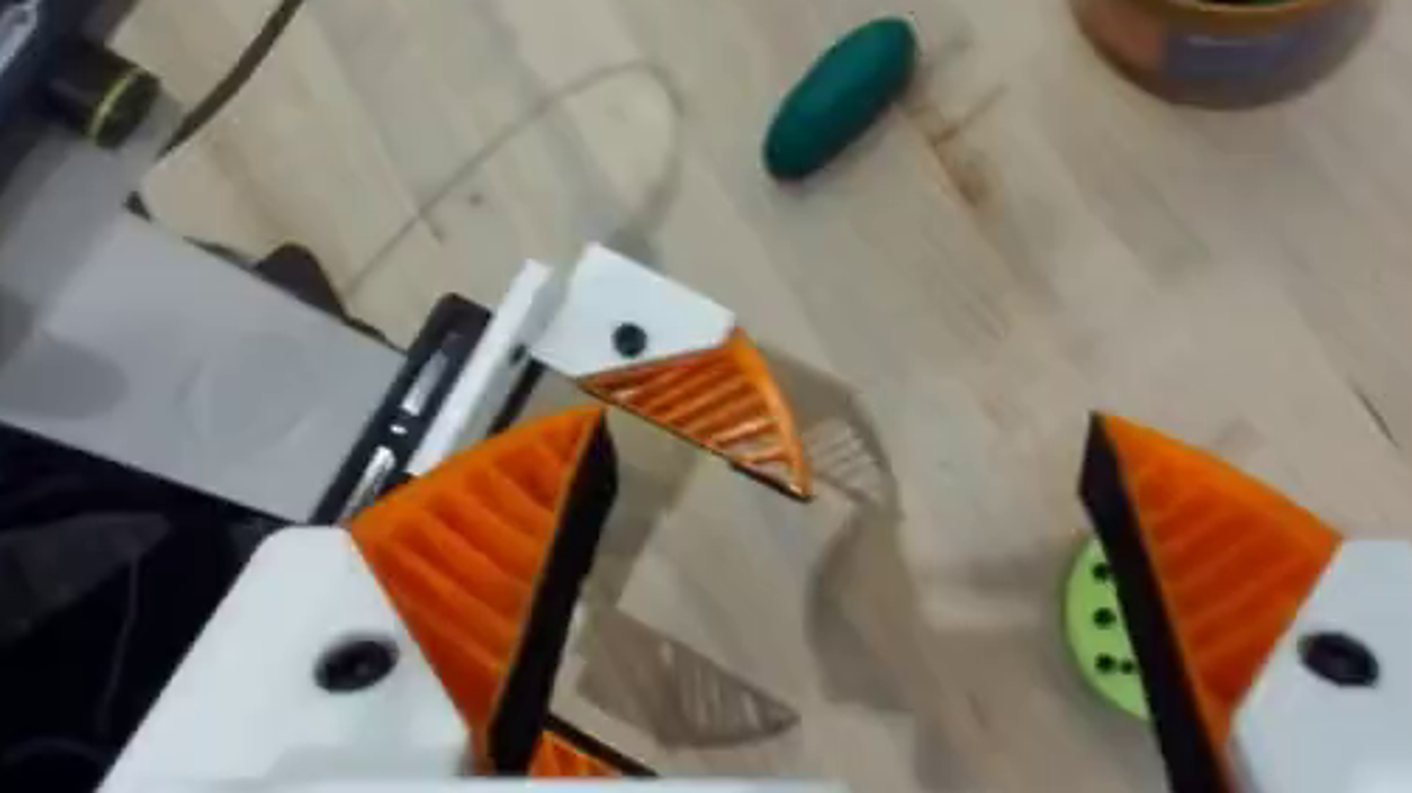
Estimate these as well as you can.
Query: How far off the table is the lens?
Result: ~47.2 cm.
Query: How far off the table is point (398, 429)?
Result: ~20.1 cm.
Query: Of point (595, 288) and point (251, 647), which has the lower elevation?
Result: Point (595, 288).
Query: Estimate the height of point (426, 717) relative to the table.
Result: ~38.8 cm.
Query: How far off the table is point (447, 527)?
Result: ~36.3 cm.
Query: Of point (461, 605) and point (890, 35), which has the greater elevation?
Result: Point (461, 605).
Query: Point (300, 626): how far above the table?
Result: ~38.2 cm.
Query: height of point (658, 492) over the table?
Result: ~0.0 cm.
